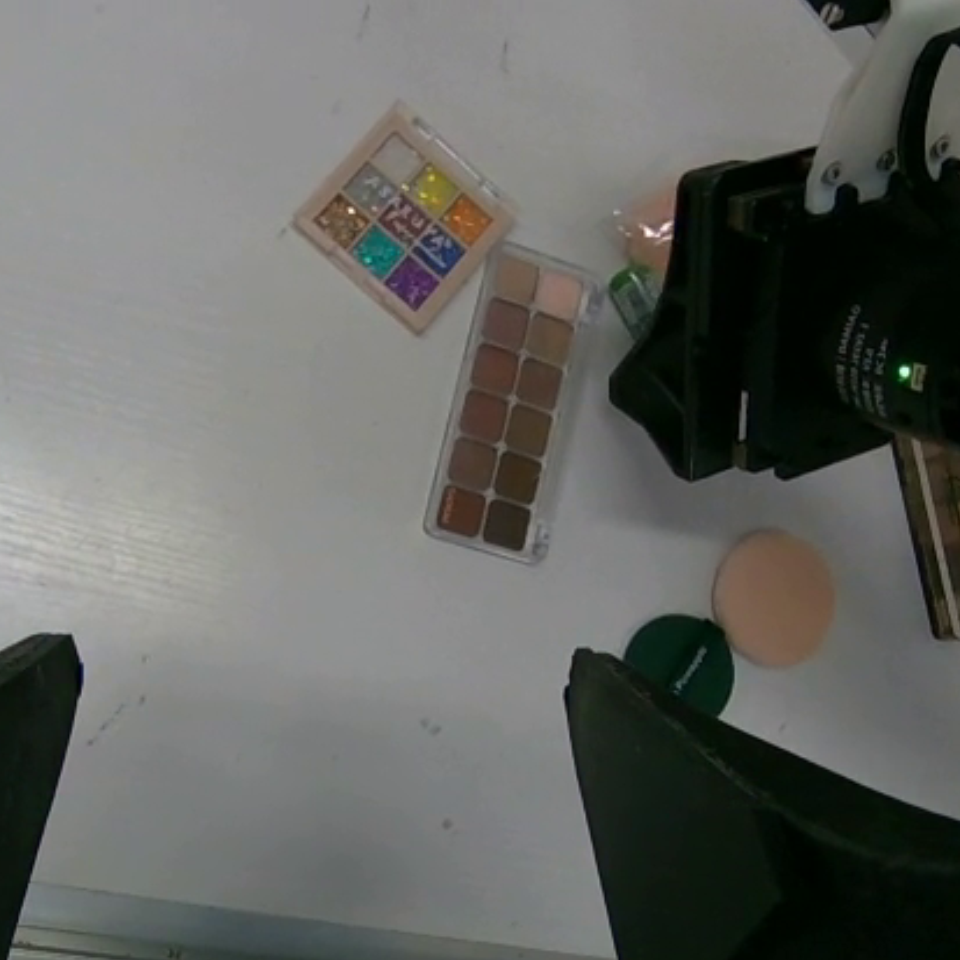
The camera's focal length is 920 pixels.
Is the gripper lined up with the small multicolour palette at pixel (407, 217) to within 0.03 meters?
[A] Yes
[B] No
B
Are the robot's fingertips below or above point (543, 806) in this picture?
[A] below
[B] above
B
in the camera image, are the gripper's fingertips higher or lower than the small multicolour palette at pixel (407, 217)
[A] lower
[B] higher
A
